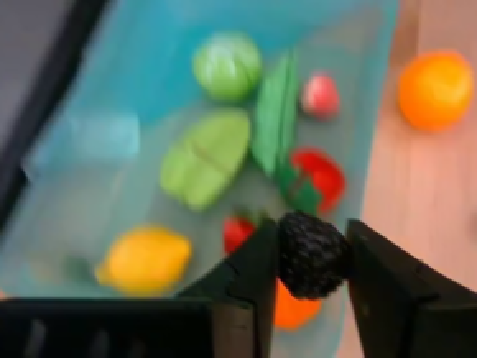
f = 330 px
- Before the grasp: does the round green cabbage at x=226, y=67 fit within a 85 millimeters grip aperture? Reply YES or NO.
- YES
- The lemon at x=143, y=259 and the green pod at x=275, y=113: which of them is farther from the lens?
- the green pod
